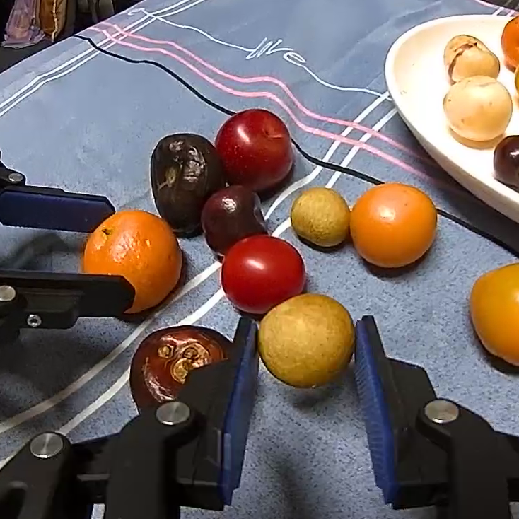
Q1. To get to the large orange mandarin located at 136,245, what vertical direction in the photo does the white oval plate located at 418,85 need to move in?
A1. down

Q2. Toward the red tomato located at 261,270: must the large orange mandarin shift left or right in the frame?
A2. right

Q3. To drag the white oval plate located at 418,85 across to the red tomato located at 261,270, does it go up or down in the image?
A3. down

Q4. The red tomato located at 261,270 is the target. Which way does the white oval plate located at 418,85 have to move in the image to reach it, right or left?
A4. left

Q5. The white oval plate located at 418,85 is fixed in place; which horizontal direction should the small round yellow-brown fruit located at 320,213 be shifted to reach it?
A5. right

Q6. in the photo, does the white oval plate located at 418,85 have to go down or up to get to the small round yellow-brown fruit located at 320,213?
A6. down

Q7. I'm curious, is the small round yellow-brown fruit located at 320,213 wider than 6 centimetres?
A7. No.

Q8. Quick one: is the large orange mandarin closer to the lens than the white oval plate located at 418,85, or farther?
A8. closer

